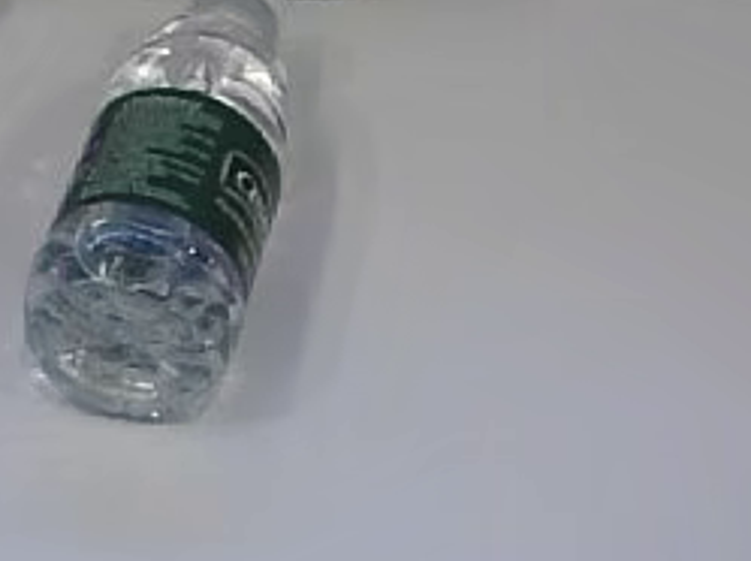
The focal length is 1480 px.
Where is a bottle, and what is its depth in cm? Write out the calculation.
Pixel: (146, 260)
Endpoints: (80, 160), (271, 217)
Span in pixels = sqrt((271 - 80)**2 + (217 - 160)**2) = 199 px
Physical span ~ 5.7 cm
Depth = focal length * physical span / span in pixels = 1480 * 5.7 / 199 = 42.4 cm
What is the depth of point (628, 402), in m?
0.443
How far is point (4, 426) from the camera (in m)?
0.426
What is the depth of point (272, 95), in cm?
45.6
